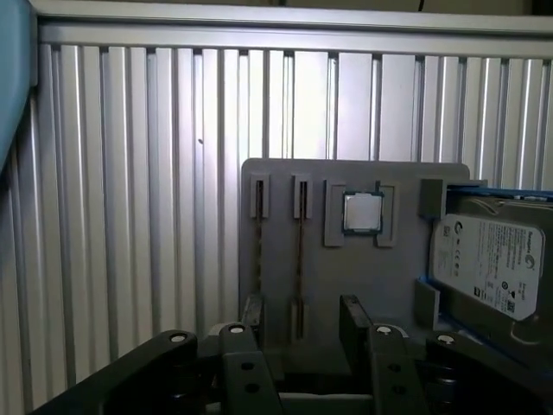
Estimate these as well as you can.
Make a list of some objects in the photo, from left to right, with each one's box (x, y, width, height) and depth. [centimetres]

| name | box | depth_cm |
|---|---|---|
| gray plastic tray | [239, 159, 230, 189] | 31.1 |
| silver CPU chip | [343, 193, 40, 41] | 29.4 |

